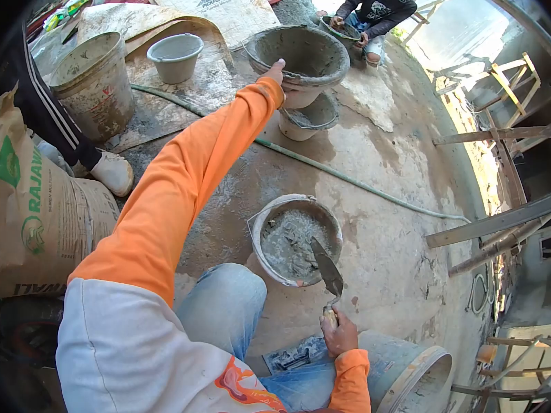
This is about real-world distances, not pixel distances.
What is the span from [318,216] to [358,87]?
1.000m

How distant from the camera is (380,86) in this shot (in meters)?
1.214

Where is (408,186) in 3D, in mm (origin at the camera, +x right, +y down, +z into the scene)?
(710, -112, 971)

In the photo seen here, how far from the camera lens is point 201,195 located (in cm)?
26.5

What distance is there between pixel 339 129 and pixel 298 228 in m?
0.591

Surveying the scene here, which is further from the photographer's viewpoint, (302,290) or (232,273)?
(302,290)

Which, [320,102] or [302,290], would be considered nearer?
[302,290]

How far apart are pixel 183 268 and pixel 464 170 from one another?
7.720ft

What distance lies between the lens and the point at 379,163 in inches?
37.52

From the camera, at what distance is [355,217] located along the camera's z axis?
82.3 cm

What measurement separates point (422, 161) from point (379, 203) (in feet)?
1.825

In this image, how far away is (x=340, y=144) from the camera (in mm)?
919

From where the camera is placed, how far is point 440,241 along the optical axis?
2.685 feet

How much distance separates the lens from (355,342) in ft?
1.198

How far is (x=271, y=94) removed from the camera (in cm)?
34.8

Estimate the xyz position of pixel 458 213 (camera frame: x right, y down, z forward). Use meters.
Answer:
(1.305, 0.039, 1.088)

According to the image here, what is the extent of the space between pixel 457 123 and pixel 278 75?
257.5 cm

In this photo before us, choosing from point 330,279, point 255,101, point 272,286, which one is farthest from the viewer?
point 272,286

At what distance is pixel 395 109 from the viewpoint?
45.74 inches

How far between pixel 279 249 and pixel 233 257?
16.9 cm

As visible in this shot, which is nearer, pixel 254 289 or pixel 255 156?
pixel 254 289

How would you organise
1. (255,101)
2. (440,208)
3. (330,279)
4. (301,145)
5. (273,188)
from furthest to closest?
(440,208) → (301,145) → (273,188) → (330,279) → (255,101)

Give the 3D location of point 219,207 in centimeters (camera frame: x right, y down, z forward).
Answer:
(-18.7, 0.1, 69.1)
